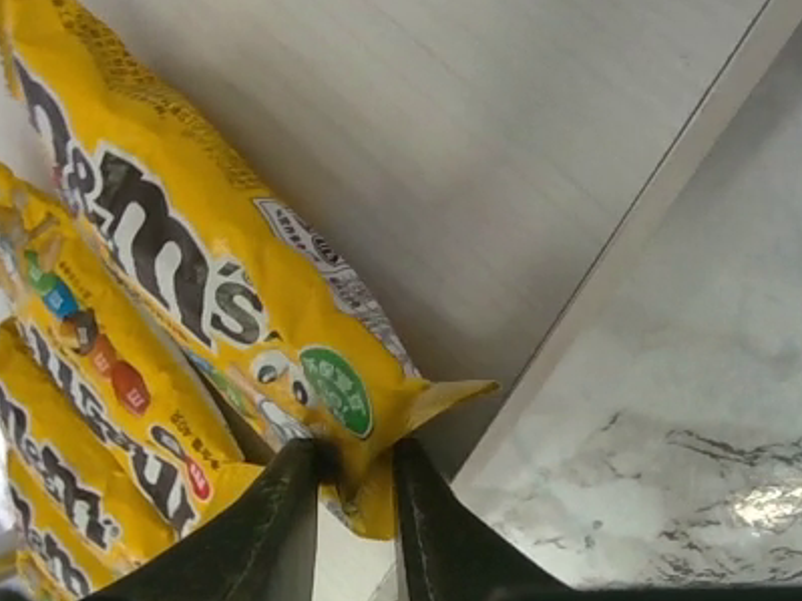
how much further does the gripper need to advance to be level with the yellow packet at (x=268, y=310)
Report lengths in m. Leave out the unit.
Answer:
0.006
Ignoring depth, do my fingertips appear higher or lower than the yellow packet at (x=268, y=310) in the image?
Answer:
lower
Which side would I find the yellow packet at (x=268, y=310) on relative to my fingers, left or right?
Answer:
left
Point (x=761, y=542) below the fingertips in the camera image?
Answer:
yes
